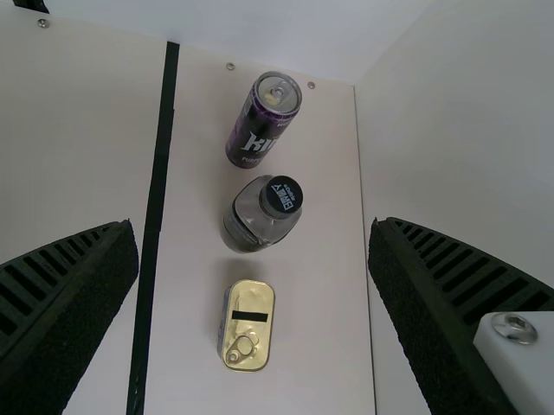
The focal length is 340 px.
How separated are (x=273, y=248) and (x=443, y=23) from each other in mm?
364

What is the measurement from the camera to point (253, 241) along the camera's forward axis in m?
0.366

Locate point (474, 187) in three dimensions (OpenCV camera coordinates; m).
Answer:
(0.208, -0.021, 0.357)

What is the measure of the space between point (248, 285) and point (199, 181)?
160mm

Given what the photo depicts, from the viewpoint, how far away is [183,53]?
51.4 cm

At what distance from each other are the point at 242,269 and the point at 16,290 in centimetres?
39.0

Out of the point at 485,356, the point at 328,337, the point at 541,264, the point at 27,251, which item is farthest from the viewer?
the point at 328,337

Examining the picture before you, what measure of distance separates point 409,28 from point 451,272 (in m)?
0.511

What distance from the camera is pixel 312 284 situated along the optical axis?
0.482 meters

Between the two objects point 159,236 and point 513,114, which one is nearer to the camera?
point 513,114

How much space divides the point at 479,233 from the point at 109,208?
42.3 centimetres

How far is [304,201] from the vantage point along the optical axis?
51.4cm

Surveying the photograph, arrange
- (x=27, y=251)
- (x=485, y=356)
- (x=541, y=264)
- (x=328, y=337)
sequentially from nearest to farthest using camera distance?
(x=485, y=356)
(x=541, y=264)
(x=27, y=251)
(x=328, y=337)

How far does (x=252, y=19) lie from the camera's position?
476mm

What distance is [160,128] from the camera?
1.539 feet

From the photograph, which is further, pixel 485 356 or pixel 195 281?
pixel 195 281

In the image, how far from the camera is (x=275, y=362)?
43.5 cm

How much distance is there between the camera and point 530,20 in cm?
31.8

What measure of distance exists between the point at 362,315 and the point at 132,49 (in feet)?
1.673

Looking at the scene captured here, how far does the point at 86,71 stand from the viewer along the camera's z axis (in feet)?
1.498

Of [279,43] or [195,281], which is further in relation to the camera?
[279,43]

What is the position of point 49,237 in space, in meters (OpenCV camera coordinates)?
(-0.264, 0.035, 0.390)

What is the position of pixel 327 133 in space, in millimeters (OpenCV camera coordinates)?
(83, -122, 563)
